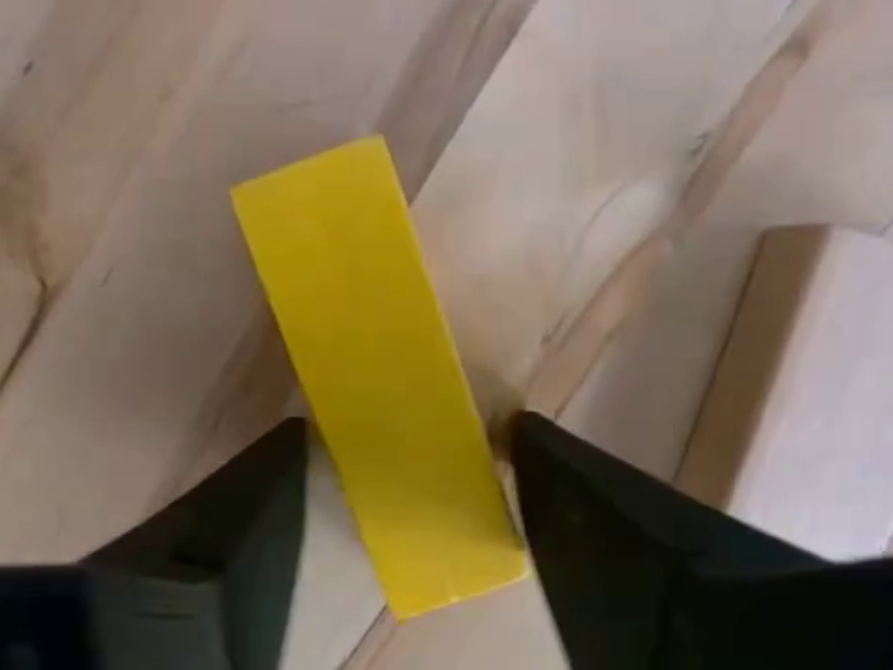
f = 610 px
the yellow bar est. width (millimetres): 24
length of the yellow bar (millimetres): 74
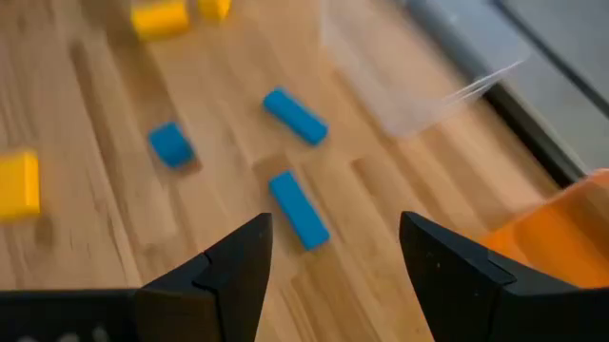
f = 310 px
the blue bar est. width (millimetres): 26
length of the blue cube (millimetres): 46
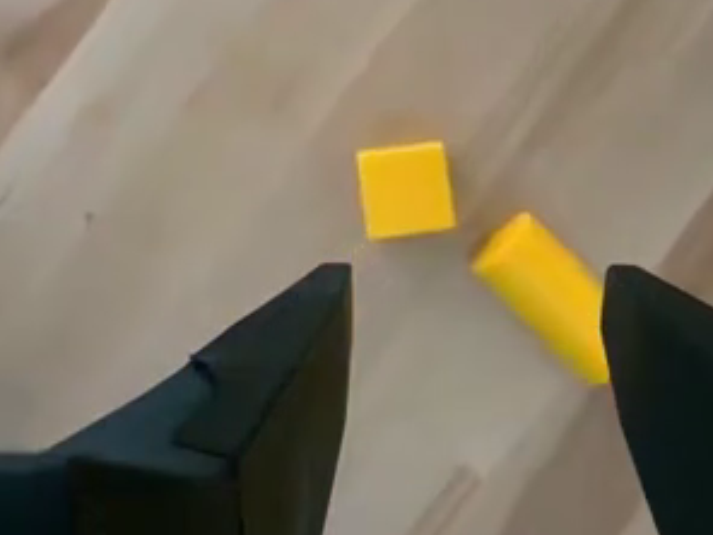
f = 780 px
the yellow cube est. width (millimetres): 32
